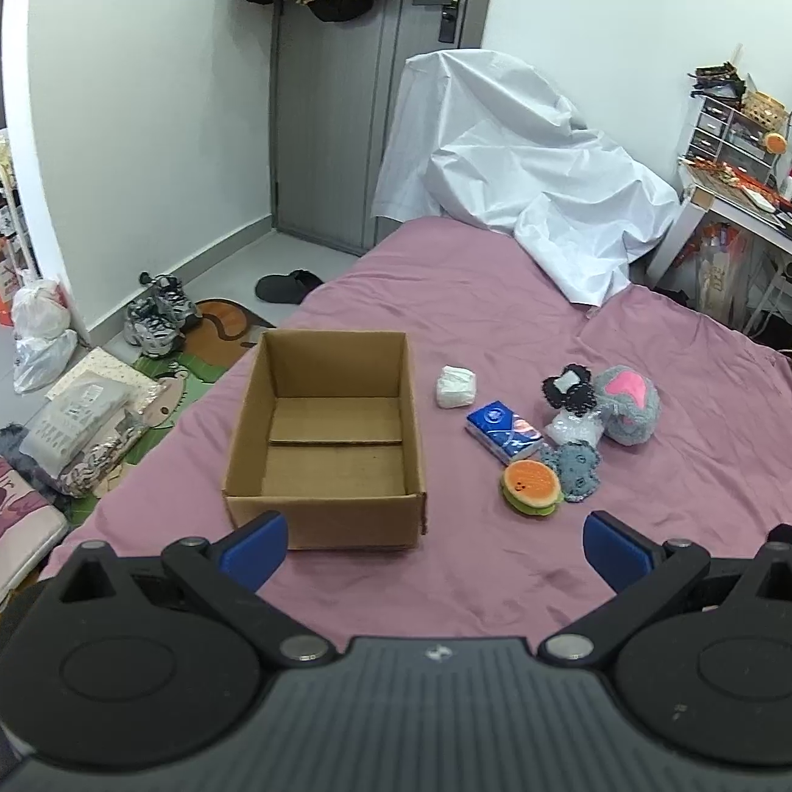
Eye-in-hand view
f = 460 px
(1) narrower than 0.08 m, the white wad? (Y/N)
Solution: Y
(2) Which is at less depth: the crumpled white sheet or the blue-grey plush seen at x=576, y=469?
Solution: The blue-grey plush
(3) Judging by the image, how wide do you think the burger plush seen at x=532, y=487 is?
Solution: About 0.058 m
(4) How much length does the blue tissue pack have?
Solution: About 0.074 m
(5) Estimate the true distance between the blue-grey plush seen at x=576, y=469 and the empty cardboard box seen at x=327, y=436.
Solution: About 0.257 m
